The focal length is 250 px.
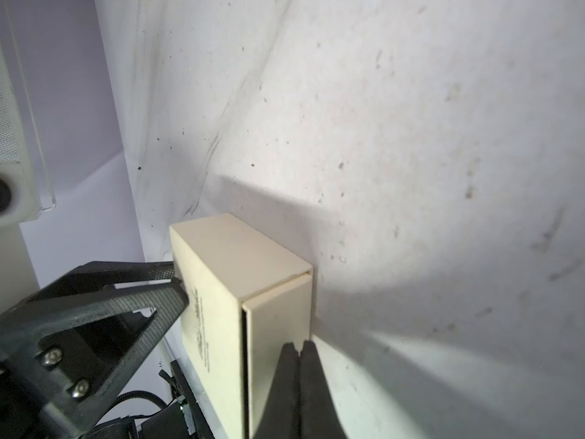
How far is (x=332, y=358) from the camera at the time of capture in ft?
0.359

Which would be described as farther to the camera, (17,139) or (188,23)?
(17,139)

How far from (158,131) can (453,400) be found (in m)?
0.296

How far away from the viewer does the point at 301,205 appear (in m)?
0.103

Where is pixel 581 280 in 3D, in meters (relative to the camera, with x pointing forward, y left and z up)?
(0.046, -0.054, -0.011)

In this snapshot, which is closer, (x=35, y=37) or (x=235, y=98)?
(x=235, y=98)

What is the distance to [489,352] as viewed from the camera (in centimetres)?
6.1

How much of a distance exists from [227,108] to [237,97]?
1.2 cm

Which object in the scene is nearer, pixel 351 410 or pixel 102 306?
pixel 351 410

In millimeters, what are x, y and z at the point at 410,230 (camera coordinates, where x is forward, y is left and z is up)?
(70, -33, -3)

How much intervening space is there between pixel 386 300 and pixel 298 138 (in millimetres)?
62

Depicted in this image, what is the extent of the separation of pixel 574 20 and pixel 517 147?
0.020m

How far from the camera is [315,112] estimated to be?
86 mm

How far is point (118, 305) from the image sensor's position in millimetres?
129

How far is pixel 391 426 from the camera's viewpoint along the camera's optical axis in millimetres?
91

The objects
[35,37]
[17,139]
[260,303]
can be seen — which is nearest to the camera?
[260,303]

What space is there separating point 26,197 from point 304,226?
178 millimetres

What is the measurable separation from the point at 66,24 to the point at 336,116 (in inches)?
25.77

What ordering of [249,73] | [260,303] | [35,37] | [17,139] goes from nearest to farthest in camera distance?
[260,303] → [249,73] → [17,139] → [35,37]

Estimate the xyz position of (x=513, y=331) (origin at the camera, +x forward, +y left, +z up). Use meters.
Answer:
(0.057, -0.050, -0.024)

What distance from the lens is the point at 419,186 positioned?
6.5 cm

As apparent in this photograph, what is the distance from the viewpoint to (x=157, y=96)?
233 millimetres

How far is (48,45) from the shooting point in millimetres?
453
